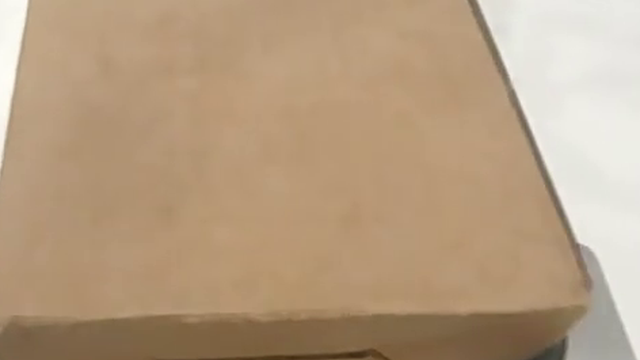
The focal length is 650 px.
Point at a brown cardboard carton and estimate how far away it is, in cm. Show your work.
Pixel: (278, 223)
Edges: (1, 178), (555, 196)
Span in the image = √((555 - 1)² + (196 - 178)²) = 554 px
Real span ≈ 8.3 cm
Depth = focal length · real span / span in the image = 650 · 8.3 / 554 = 9.7 cm
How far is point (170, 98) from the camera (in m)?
0.10
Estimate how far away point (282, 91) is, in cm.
10.6
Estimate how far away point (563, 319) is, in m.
0.09
